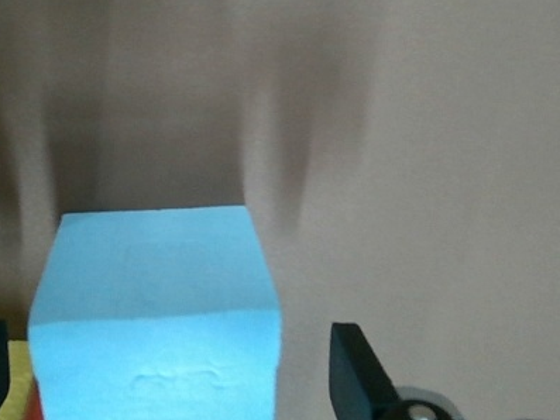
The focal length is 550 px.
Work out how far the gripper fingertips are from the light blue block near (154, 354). Roughly 4 centimeters.
